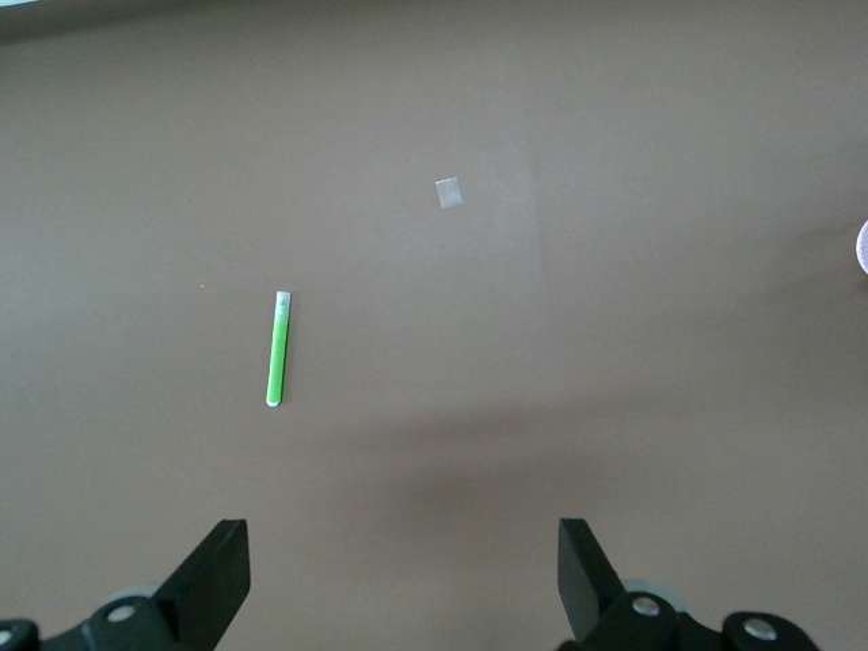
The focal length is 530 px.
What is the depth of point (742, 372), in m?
0.567
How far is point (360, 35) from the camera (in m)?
0.574
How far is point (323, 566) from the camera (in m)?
0.618
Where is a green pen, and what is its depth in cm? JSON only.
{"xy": [280, 350], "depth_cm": 59.9}
